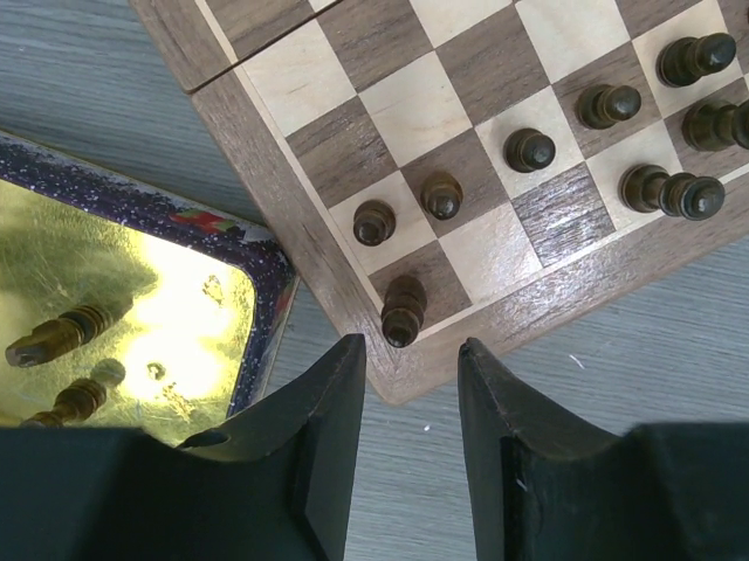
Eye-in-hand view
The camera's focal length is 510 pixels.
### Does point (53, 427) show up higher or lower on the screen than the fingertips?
lower

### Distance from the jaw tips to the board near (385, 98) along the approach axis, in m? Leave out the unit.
0.083

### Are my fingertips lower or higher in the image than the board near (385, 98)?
lower

